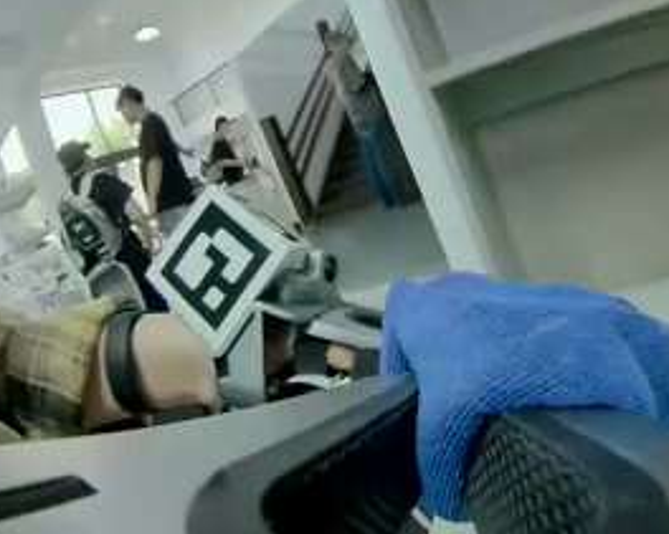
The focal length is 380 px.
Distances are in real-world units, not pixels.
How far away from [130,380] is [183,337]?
0.154 ft

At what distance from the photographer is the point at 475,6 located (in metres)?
0.35

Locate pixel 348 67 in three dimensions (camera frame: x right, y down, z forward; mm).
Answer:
(54, -1682, 2989)

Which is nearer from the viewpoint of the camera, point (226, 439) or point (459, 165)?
point (226, 439)

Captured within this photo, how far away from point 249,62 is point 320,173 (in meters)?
1.48

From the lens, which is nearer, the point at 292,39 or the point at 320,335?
the point at 320,335

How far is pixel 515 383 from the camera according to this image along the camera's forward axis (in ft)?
0.27

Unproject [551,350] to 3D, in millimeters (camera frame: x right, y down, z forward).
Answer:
(50, 22, 82)

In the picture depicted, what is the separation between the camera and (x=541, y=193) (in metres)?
0.42

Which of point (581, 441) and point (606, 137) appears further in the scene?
point (606, 137)

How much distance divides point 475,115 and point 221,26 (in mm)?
4262

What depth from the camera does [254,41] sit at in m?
3.91

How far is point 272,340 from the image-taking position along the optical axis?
20.4 centimetres

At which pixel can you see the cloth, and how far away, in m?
(551, 347), 0.083 m

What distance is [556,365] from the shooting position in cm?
8.0

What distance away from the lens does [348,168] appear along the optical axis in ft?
14.51

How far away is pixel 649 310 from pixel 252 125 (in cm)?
405.0

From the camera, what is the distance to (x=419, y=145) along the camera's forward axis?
1.558 feet
